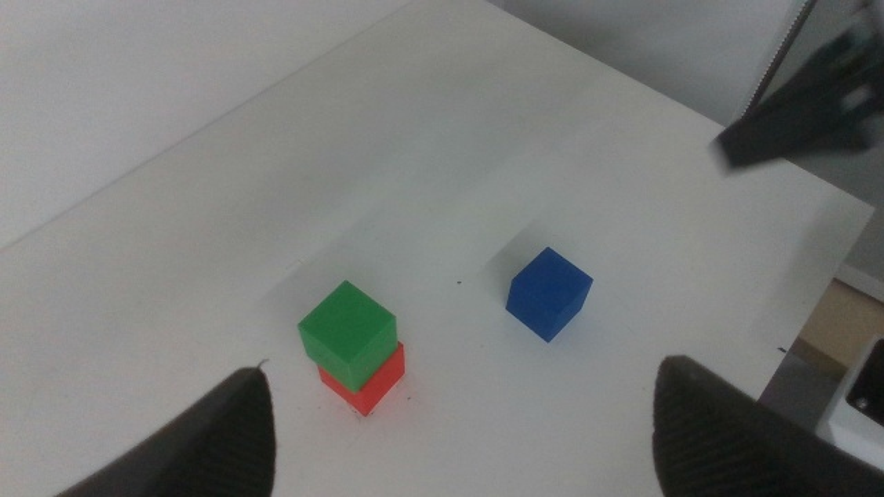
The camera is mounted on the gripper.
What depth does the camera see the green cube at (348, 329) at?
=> roughly 44 centimetres
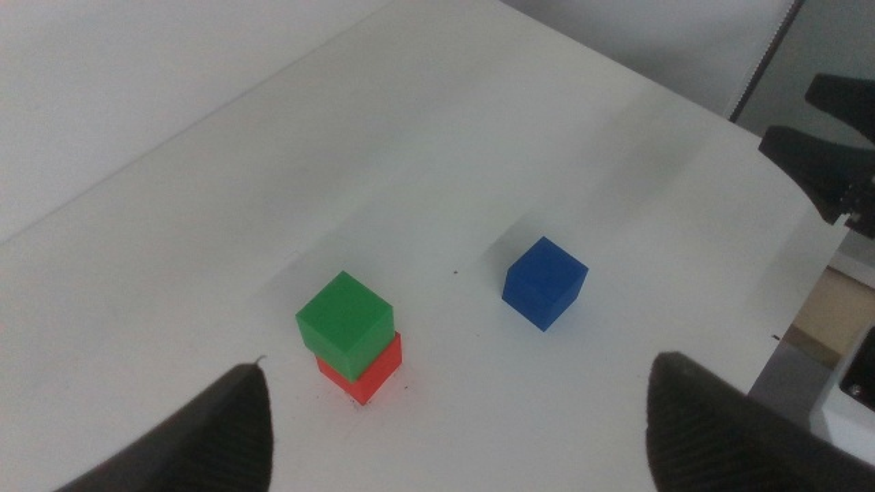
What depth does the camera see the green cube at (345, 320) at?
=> roughly 44 centimetres
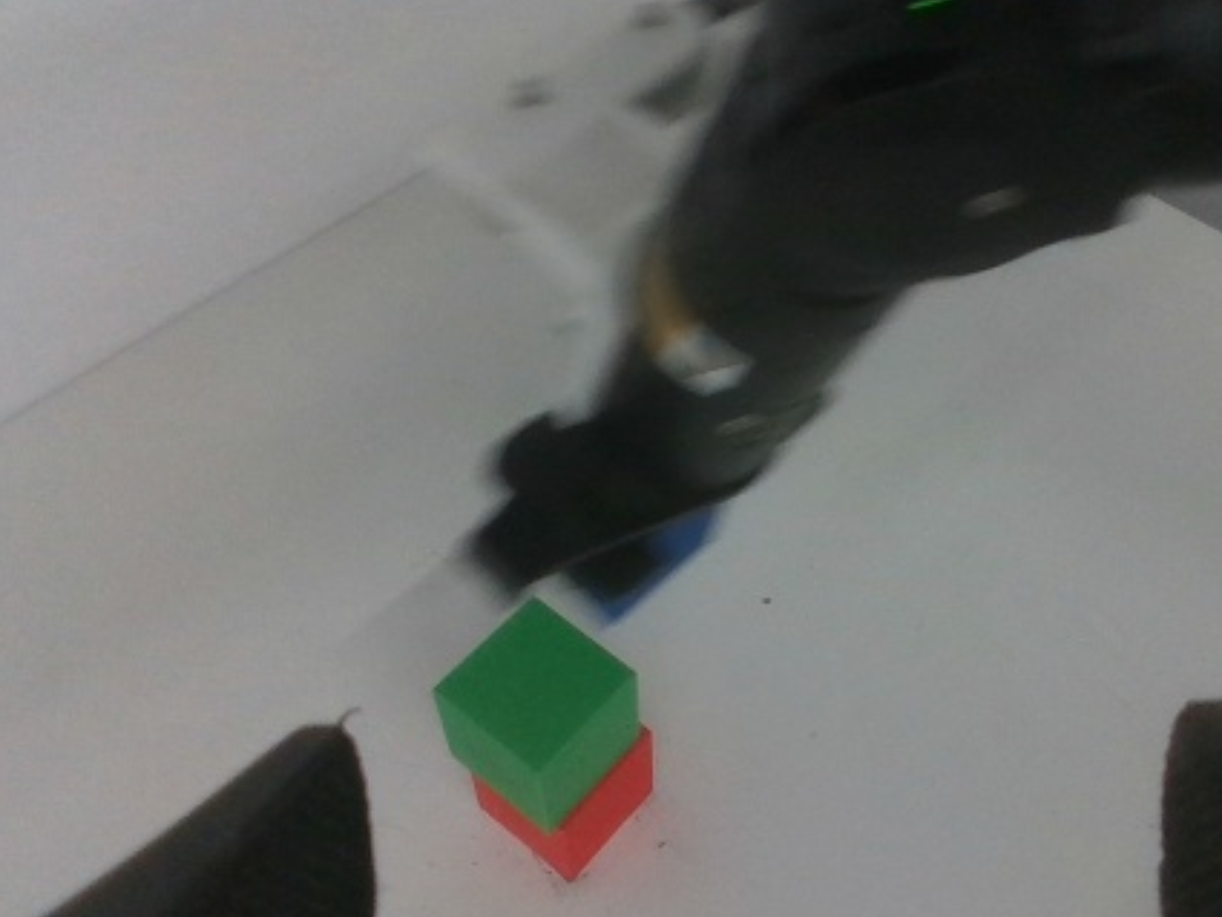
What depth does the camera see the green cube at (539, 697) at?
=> roughly 44 centimetres
